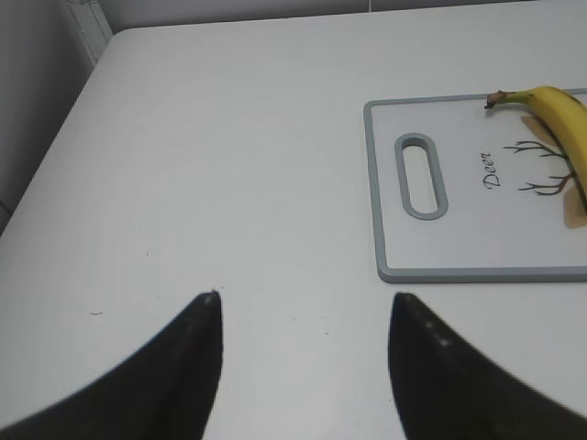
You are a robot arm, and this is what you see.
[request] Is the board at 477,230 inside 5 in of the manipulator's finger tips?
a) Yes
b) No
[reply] b
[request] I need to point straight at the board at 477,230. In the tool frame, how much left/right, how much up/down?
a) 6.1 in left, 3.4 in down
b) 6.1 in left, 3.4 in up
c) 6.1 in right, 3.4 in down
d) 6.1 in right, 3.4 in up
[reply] c
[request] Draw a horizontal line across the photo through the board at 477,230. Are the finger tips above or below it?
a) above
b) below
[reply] b
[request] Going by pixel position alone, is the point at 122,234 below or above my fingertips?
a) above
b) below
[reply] a
